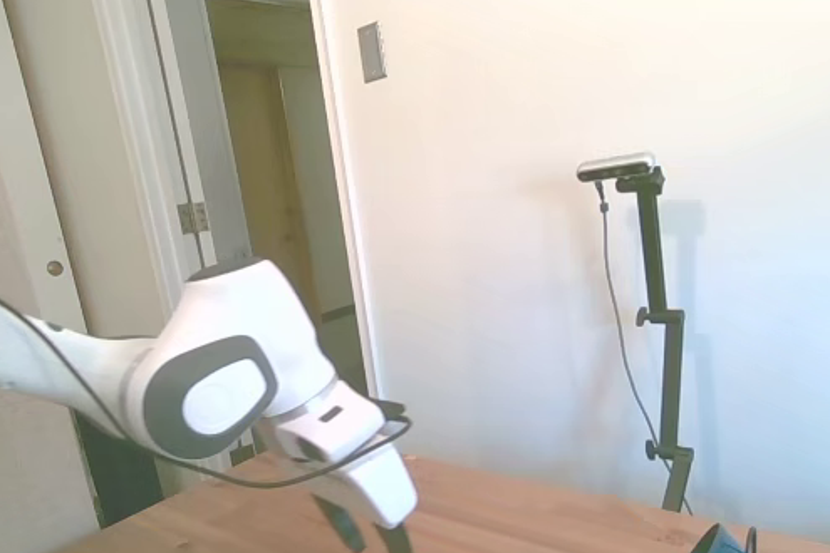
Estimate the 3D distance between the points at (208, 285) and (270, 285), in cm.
5.1
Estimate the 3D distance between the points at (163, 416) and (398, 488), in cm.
21.1
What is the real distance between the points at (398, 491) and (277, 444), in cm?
11.9
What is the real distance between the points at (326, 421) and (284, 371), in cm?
5.8
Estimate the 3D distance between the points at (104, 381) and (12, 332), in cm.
8.1
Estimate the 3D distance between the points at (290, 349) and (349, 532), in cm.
25.9
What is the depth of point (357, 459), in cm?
57.2
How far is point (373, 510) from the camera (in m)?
0.58
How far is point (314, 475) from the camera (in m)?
0.65
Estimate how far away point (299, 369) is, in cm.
58.4
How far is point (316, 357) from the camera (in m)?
0.60
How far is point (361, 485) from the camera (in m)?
0.57
